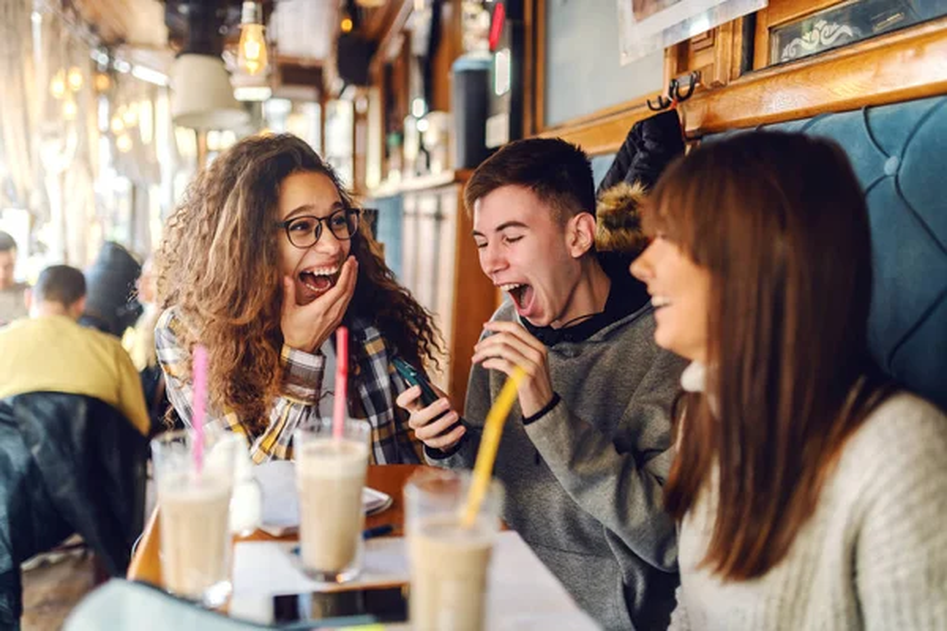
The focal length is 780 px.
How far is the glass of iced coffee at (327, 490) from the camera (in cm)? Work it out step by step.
Edge pixels: (329, 420), (329, 580)
Real size ≈ 20.6 cm
Size in pixels = 580 - 420 = 160 px
Distance = focal length * real size / size in pixels = 780 * 20.6 / 160 = 100.4 cm
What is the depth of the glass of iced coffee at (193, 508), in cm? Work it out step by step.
Edge pixels: (209, 429), (209, 607)
Real size ≈ 21.6 cm
Size in pixels = 607 - 429 = 178 px
Distance = focal length * real size / size in pixels = 780 * 21.6 / 178 = 94.7 cm
